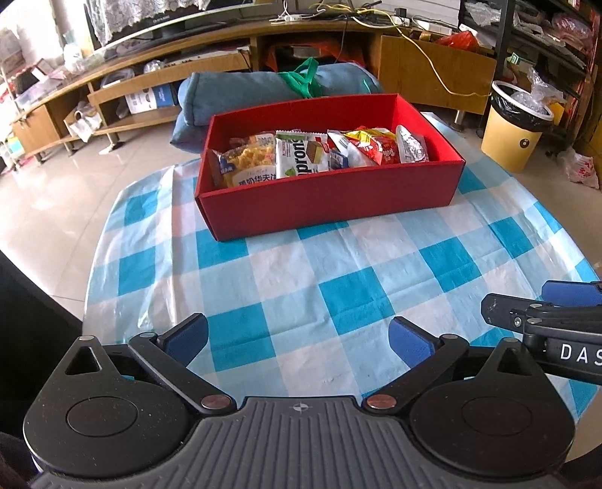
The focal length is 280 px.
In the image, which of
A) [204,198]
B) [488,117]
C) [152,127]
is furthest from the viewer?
[152,127]

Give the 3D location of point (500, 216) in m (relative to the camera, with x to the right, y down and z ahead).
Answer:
(0.263, -0.049, 0.301)

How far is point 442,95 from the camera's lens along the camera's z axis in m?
0.770

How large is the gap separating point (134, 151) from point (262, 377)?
3.706ft

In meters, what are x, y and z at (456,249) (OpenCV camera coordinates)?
(0.172, -0.005, 0.277)

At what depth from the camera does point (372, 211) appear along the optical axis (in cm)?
30.0

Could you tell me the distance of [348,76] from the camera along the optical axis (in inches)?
17.48

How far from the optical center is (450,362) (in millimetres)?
76

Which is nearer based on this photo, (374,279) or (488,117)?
(374,279)

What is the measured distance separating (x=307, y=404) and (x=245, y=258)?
0.239m

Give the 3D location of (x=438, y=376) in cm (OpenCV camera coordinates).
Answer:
(4.0, 3.6, 6.9)

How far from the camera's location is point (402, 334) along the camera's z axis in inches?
4.85

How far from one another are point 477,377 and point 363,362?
169 mm

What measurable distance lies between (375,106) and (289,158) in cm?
19.5

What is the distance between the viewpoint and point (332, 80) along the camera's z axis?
0.440m

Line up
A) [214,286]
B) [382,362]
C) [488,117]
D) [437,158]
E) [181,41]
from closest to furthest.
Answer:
[382,362], [214,286], [437,158], [181,41], [488,117]

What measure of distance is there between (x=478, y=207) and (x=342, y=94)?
0.294 m

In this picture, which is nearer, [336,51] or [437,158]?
[437,158]

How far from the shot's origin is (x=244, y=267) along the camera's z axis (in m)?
0.283

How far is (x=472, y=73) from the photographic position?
67.5cm

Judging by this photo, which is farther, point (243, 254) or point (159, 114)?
point (159, 114)

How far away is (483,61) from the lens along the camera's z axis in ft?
2.049

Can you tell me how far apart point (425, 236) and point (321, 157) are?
143 millimetres
